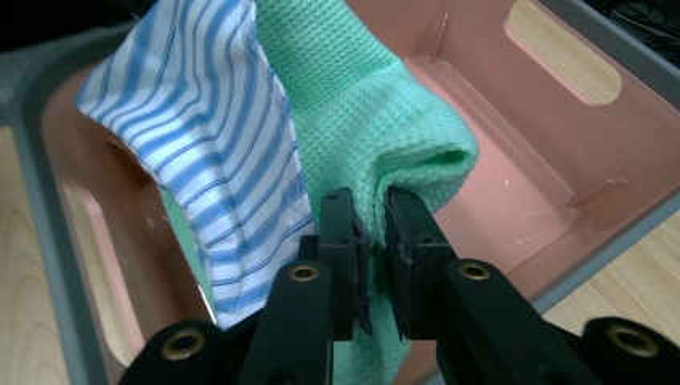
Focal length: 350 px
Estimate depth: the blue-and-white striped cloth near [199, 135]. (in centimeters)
11.6
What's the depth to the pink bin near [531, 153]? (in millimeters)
243
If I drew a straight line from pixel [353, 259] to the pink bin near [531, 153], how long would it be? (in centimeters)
21.9
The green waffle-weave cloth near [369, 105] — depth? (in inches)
4.1
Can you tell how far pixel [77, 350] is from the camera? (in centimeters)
10.2
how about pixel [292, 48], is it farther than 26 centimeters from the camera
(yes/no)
no
